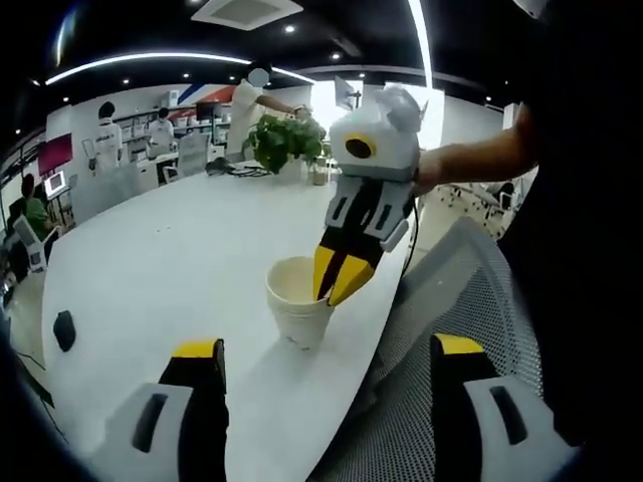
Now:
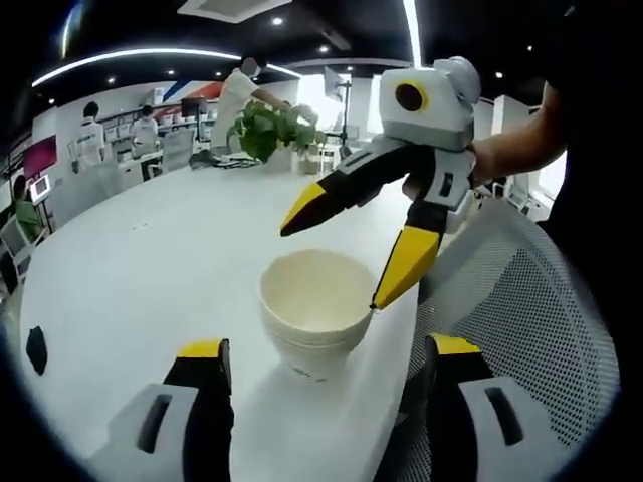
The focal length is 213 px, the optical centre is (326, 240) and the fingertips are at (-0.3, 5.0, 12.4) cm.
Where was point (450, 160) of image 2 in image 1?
[393, 192]
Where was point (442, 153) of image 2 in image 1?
[389, 186]
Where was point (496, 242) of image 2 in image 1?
[463, 255]
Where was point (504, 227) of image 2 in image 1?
[470, 243]
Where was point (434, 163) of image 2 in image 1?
[379, 196]
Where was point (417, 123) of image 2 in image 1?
[370, 165]
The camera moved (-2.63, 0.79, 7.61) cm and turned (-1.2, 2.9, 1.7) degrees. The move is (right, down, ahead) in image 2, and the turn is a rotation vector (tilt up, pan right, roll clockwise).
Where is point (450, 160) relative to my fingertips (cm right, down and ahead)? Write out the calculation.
Same point in image 1: (393, 192)
Lens distortion: too large to triangulate
Depth by eye ≈ 13.1 cm
Right of the camera ≈ 9.3 cm
Down from the camera ≈ -6.0 cm
Offset = (right, down, depth) - fingertips = (9.3, -6.0, 13.1) - (-0.3, 5.0, 12.4) = (9.6, -11.0, 0.7) cm
If I closed now, would that point be between the fingertips? no
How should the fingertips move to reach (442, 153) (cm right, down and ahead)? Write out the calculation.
Same point in image 1: (389, 186)
Lens distortion: too large to triangulate
Depth by eye ≈ 13.7 cm
Right of the camera ≈ 9.0 cm
Down from the camera ≈ -6.7 cm
Offset = (right, down, depth) - fingertips = (9.0, -6.7, 13.7) - (-0.3, 5.0, 12.4) = (9.3, -11.7, 1.3) cm
If I closed now, would that point be between the fingertips? no
